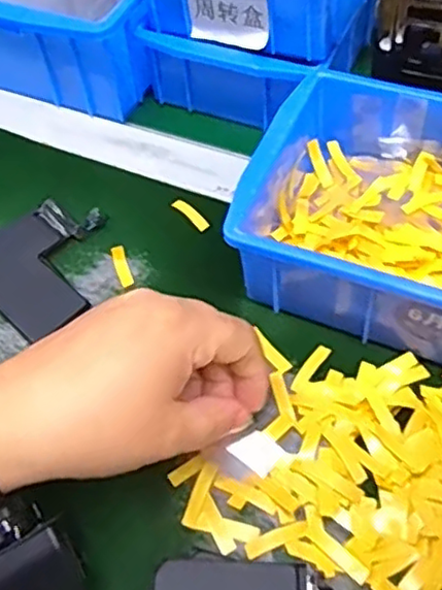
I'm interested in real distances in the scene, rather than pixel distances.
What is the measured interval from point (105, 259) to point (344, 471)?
17.6 cm

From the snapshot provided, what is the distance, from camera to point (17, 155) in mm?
444

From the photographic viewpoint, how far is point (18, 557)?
0.859ft

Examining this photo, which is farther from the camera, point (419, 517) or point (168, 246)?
point (168, 246)

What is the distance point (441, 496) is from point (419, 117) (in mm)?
195

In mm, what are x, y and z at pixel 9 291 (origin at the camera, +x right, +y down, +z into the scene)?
(-121, -3, 379)

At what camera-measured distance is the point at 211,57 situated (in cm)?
41.2

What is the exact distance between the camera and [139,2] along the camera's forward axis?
0.402 metres

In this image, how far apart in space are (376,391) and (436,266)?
7.2 centimetres

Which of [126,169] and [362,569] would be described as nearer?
[362,569]

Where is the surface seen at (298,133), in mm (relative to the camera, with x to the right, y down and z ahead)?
(42, -89, 361)

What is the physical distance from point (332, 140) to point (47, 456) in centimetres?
25.5

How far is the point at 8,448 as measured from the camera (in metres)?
0.244

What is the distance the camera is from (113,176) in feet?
1.402

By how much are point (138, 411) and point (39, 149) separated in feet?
0.850

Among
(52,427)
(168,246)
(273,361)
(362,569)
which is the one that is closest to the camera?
(52,427)

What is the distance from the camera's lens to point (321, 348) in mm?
347

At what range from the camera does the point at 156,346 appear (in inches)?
10.33

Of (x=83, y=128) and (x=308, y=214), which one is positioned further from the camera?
(x=83, y=128)

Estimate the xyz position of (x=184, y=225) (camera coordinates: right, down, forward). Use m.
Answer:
(-0.022, -0.043, 0.406)

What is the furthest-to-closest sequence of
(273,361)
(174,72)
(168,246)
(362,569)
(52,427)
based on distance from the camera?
(174,72) > (168,246) > (273,361) > (362,569) > (52,427)

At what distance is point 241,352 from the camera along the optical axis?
11.43 inches

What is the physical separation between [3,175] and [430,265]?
27.3 cm
